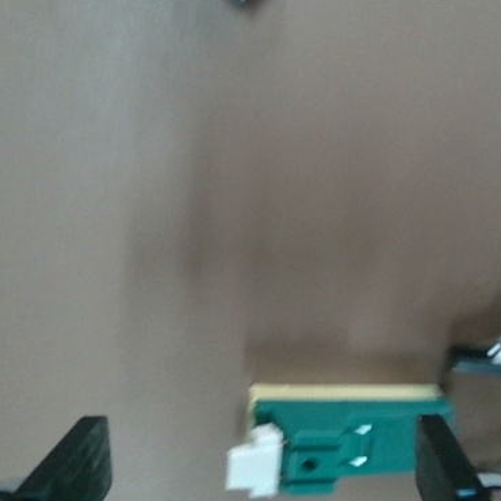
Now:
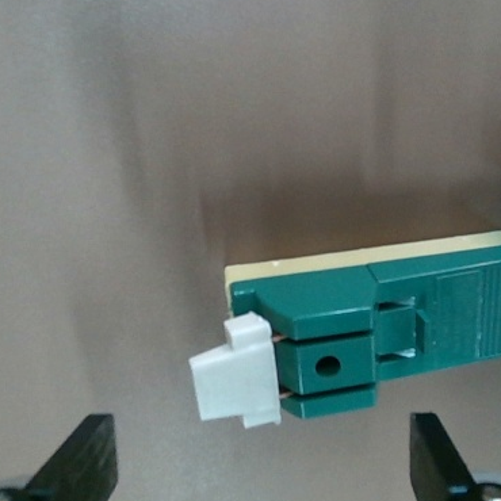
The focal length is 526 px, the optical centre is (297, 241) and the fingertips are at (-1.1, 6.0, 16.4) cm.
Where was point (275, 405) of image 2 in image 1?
[274, 486]
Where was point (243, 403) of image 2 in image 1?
[254, 482]
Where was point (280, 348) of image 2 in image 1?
[284, 450]
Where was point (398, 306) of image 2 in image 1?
[359, 430]
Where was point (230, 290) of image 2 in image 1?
[255, 404]
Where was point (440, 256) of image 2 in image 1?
[390, 402]
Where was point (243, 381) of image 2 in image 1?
[258, 468]
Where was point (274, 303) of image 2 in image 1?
[282, 419]
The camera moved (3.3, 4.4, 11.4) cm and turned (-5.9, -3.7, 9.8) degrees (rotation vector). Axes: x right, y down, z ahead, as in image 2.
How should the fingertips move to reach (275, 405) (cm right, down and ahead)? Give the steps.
In image 1: (274, 486)
Lens distortion: small
Without the rotation = (274, 486) rotated by (5.9, 3.7, -9.8) degrees = (344, 421)
Parallax in x = 344 − 275 = 69 px
Pixels from centre = 344 − 297 = 47 px
Depth = (focal length × move right − pixels from centre × move ahead) / parallax = (526 × 3.3 − 47 × 11.4) / 69 = (1735.8 − 535.8) / 69 = 1200 / 69 = 17.4 cm
Right of the camera = (x − centre x) × depth / focal length = (275 − 297) × 17.4 / 526 = -0.7 cm
Down from the camera = (y − centre y) × depth / focal length = (405 − 241) × 17.4 / 526 = 5.4 cm
Offset = (right, down, depth) − fingertips = (-0.7, 5.4, 17.4) − (-1.1, 6.0, 16.4) = (0.4, -0.6, 1.0) cm
Would the fingertips close on that exact spot? maybe
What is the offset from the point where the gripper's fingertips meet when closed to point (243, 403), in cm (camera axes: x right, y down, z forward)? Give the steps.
In image 1: (254, 482)
Lens distortion: small
Without the rotation = (254, 482) rotated by (5.9, 3.7, -9.8) degrees = (324, 420)
Parallax in x = 324 − 243 = 81 px
Pixels from centre = 324 − 297 = 27 px
Depth = (focal length × move right − pixels from centre × move ahead) / parallax = (526 × 3.3 − 27 × 11.4) / 81 = (1735.8 − 307.8) / 81 = 1428 / 81 = 17.6 cm
Right of the camera = (x − centre x) × depth / focal length = (243 − 297) × 17.6 / 526 = -1.8 cm
Down from the camera = (y − centre y) × depth / focal length = (403 − 241) × 17.6 / 526 = 5.4 cm
Offset = (right, down, depth) − fingertips = (-1.8, 5.4, 17.6) − (-1.1, 6.0, 16.4) = (-0.7, -0.6, 1.2) cm
Would the fingertips close on that exact spot? maybe
